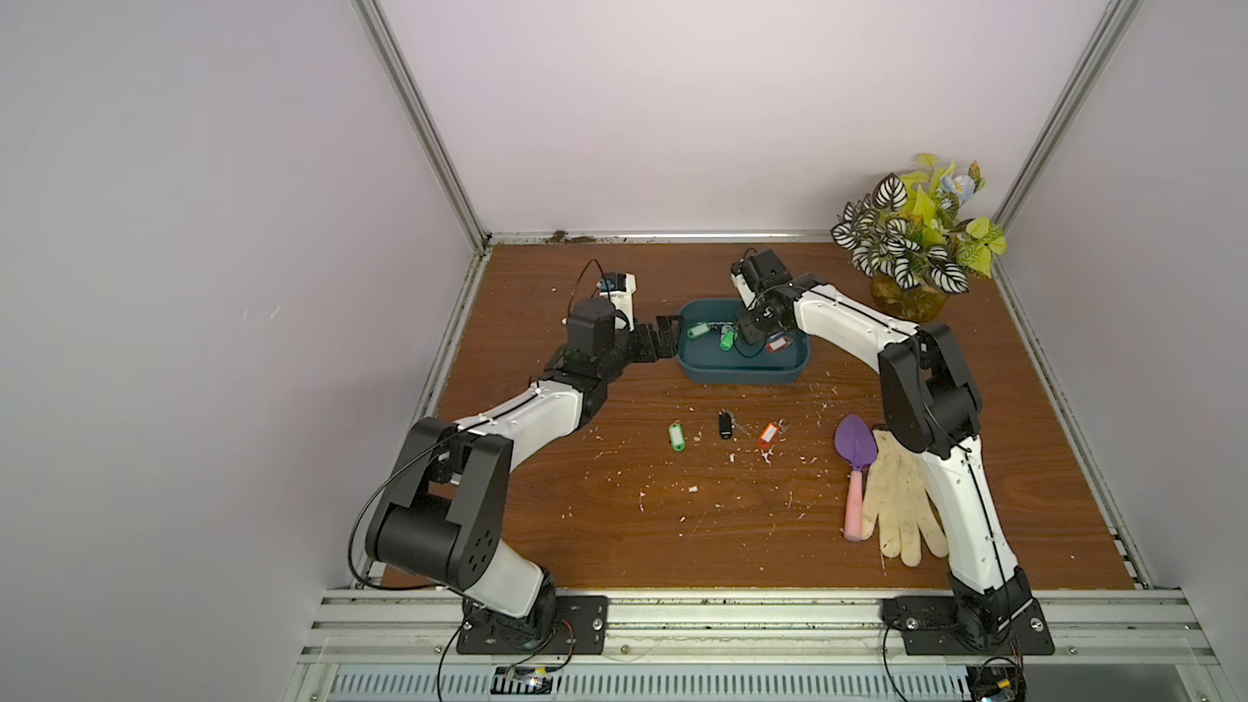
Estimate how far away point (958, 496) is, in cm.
62.0
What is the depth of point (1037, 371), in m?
1.05
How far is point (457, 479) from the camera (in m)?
0.51
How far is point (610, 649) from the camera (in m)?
0.75
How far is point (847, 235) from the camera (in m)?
0.95
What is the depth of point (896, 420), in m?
0.62
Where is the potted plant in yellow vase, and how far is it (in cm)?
(910, 235), 90.5 cm
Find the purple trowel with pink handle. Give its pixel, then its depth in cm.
(857, 440), 90.6 cm
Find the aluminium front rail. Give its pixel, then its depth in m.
(646, 627), 0.769 m
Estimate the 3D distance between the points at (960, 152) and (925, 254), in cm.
34.0
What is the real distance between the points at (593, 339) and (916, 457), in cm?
42.3
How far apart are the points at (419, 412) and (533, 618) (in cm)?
52.7
